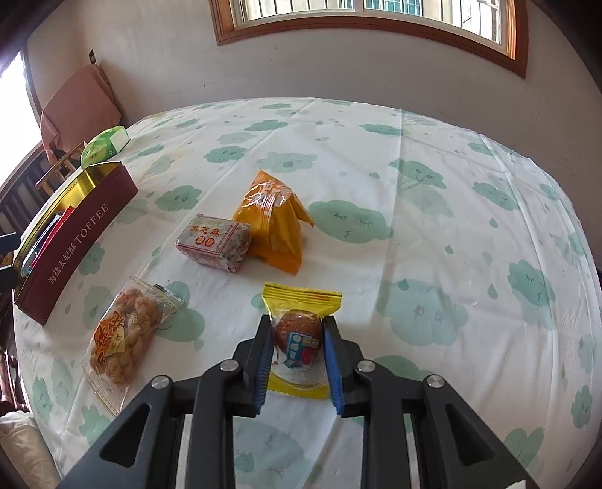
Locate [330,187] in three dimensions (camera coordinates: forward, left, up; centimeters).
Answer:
(20.7, -3.1, 6.8)

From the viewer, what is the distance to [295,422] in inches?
3.92

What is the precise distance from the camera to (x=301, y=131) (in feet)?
0.960

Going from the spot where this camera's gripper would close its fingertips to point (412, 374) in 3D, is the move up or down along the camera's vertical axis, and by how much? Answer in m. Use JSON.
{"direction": "down", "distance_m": 0.028}

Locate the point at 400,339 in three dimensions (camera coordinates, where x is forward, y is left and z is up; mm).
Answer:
(120, -61, -47)

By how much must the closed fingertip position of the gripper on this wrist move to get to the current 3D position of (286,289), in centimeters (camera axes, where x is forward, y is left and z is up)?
(-0.5, 0.6, 2.1)

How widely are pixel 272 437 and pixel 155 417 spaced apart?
2.86 inches

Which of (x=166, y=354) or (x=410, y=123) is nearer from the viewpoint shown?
(x=166, y=354)

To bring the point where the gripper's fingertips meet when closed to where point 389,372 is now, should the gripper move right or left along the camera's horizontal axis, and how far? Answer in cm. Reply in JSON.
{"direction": "right", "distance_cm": 3.2}

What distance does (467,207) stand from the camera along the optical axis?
17.9 cm

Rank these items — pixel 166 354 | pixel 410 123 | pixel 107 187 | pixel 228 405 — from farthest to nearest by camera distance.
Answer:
pixel 410 123
pixel 107 187
pixel 166 354
pixel 228 405

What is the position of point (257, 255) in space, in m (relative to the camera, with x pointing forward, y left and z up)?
(0.164, 0.028, 0.003)

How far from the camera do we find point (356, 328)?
12.8 cm

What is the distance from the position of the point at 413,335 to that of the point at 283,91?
1.262 meters

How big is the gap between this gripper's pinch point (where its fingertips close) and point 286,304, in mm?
19

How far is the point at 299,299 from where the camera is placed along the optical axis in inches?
4.70

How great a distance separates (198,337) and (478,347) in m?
0.182

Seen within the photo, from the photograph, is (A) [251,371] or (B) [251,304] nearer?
(A) [251,371]

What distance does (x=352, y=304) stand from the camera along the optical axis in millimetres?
137

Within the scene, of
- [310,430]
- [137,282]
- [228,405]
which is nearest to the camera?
[228,405]

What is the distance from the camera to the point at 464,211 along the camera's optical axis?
17.6cm

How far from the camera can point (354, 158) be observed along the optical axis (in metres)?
0.236

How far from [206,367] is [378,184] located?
0.208 meters

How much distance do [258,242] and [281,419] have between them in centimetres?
11.5

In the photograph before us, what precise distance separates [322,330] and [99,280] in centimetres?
22.0

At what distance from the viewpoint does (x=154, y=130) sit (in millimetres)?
441

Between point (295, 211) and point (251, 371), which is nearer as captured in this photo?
point (251, 371)
